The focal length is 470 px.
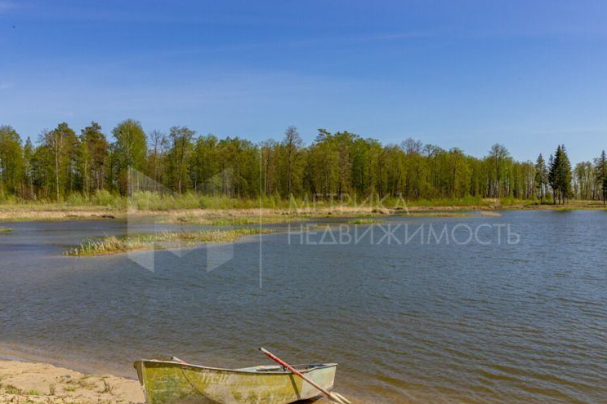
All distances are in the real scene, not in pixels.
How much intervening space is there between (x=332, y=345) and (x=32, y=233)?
149ft

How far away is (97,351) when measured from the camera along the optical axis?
12719 mm

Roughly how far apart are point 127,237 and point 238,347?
31987 mm

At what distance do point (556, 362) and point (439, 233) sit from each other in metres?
38.1

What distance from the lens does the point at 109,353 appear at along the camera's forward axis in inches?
493

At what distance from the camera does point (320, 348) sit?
1257cm

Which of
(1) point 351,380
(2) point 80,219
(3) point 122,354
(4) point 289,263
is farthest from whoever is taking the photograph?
(2) point 80,219

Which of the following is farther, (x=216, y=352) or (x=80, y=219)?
(x=80, y=219)

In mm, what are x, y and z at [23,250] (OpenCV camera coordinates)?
(-20334, 3551, 35173)

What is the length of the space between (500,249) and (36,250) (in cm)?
3381

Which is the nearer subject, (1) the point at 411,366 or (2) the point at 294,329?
(1) the point at 411,366

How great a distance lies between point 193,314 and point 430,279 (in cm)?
1142

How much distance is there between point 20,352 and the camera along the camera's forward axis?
41.4ft

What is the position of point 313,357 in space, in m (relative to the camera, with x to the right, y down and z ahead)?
(0.25, 3.98, 11.95)

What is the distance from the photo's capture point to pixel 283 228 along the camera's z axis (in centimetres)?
5561

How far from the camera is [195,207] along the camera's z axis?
73.8 meters

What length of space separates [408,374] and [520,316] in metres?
6.65

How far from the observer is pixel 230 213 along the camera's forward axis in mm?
72395

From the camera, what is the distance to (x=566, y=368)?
10.7 meters

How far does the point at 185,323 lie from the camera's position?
15.4m

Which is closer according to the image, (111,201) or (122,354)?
(122,354)

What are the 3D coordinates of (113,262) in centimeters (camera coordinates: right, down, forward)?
(-1147, 370, 2908)

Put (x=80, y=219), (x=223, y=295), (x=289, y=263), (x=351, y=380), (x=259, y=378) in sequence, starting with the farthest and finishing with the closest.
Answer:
(x=80, y=219) → (x=289, y=263) → (x=223, y=295) → (x=351, y=380) → (x=259, y=378)
